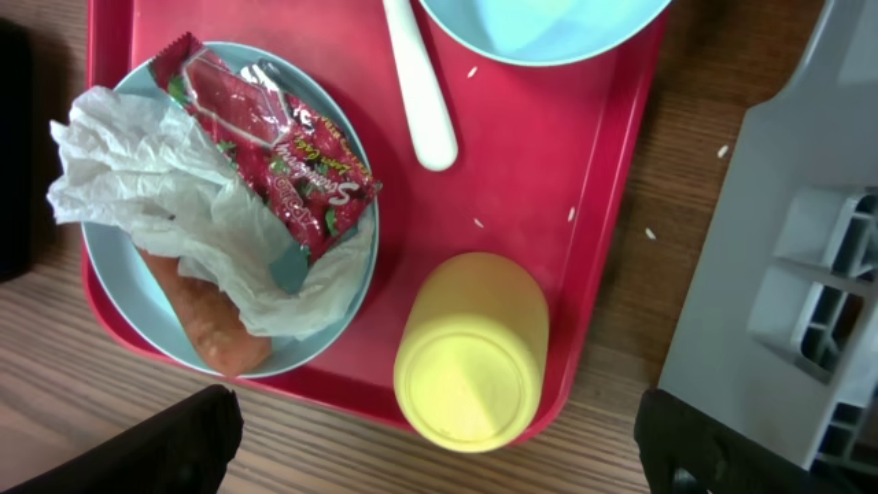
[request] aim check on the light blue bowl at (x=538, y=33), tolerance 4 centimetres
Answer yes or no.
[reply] No
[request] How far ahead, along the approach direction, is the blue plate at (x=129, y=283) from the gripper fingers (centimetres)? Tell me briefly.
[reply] 16.4 centimetres.
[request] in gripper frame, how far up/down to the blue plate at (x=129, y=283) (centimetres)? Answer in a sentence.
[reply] In the end effector's frame, the vertical correction needed to align with the blue plate at (x=129, y=283) is 6.3 centimetres down.
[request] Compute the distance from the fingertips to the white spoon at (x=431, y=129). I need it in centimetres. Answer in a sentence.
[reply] The fingertips are 16.2 centimetres from the white spoon at (x=431, y=129).
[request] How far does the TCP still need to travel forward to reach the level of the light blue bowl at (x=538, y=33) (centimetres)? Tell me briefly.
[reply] About 16.8 centimetres along the axis.
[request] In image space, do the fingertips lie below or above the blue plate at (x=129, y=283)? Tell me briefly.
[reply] In the photo, the fingertips are below the blue plate at (x=129, y=283).
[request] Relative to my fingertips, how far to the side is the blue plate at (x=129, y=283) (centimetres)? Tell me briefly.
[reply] Best guess: 18.9 centimetres left.
